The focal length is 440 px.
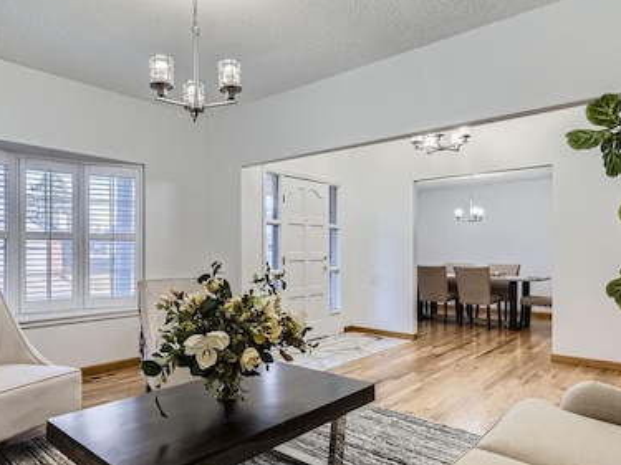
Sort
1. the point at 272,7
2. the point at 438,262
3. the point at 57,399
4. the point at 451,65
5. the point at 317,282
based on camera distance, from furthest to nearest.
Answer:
the point at 438,262 > the point at 317,282 > the point at 451,65 > the point at 272,7 > the point at 57,399

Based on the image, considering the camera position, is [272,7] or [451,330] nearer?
[272,7]

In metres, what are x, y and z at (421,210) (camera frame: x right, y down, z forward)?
(2.34, -0.45, 10.07)

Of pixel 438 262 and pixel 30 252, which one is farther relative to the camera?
pixel 438 262

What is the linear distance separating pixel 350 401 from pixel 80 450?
4.19ft

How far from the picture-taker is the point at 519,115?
3.09m

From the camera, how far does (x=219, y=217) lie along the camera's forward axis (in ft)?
15.7

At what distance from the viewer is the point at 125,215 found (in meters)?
4.32

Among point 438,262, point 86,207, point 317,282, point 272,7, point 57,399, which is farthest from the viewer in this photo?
point 438,262

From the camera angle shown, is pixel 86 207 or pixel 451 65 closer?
pixel 451 65

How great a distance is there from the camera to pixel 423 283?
7301 mm

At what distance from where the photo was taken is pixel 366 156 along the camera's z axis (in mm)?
6442

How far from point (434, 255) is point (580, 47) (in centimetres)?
732

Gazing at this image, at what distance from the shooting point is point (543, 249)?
28.6ft

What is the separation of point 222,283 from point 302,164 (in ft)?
12.5

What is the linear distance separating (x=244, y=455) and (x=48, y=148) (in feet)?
10.5

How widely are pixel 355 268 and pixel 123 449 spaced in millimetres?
5038

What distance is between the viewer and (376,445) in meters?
2.70

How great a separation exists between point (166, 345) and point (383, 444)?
5.21 feet

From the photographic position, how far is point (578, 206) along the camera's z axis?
4.90 metres

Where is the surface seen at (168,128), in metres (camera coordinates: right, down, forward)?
(-1.54, -1.10, 4.58)

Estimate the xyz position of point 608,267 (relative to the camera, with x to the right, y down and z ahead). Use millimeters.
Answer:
(2855, 354, 4718)

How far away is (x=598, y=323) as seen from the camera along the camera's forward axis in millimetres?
4738
